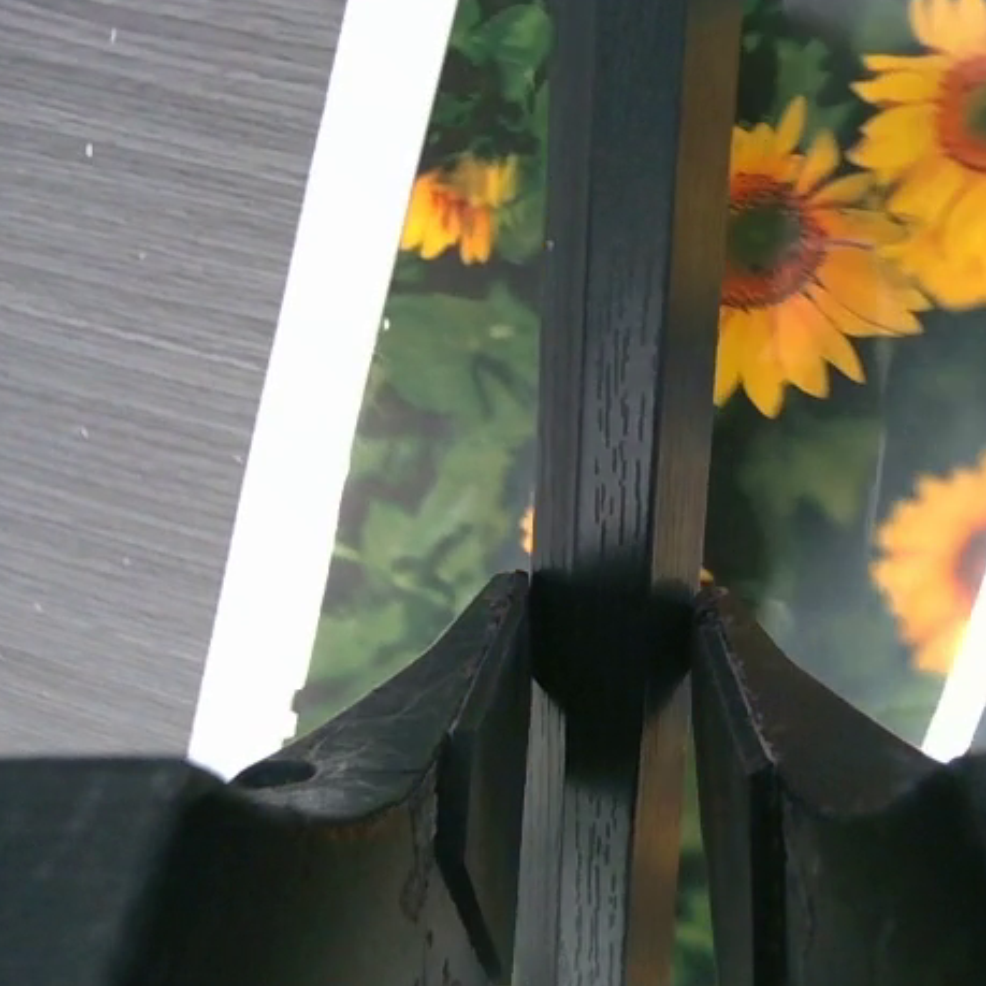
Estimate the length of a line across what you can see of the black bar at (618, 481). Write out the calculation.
Physical span ≈ 2.4 cm
Opposite edges: (540, 479), (705, 485)
Apparent span = √((705 - 540)² + (485 - 479)²) = 165 px
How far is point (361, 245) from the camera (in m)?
0.215
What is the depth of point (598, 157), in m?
0.113
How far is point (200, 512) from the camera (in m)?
0.237
